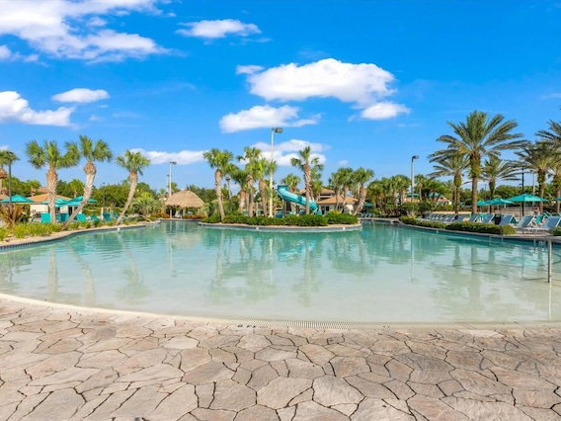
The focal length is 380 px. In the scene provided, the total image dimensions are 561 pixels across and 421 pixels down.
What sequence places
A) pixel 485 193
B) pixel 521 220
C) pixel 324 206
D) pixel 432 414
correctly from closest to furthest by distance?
pixel 432 414 < pixel 521 220 < pixel 324 206 < pixel 485 193

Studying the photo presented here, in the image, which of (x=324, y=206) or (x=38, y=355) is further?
(x=324, y=206)

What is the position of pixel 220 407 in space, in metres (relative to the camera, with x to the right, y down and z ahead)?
(-0.46, 1.51, 2.90)

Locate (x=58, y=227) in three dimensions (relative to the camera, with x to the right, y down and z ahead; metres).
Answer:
(-12.53, 0.98, 21.36)

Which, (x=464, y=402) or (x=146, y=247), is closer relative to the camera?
(x=464, y=402)

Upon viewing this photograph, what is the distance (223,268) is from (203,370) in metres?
7.03

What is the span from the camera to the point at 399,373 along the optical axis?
3502 mm

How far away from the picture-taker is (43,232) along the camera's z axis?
19187mm

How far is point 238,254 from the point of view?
13.7 meters

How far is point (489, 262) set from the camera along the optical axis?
11.5 meters

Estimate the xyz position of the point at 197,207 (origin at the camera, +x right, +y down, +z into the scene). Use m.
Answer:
(-9.42, -0.39, 42.69)

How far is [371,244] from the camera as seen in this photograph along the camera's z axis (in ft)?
56.5

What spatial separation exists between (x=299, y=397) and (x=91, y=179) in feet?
83.3

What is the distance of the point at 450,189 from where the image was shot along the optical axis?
6650cm

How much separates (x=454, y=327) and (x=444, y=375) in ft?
5.25

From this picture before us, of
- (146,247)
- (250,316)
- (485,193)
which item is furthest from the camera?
(485,193)

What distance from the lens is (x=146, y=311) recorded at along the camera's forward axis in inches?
237

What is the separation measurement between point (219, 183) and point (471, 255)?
22.3 m

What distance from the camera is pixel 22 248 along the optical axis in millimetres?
15671

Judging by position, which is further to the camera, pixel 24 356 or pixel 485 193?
pixel 485 193

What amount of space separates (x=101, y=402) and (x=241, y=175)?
33.2 metres

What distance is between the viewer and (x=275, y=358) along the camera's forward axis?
3.84 m

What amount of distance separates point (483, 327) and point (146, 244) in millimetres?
15136
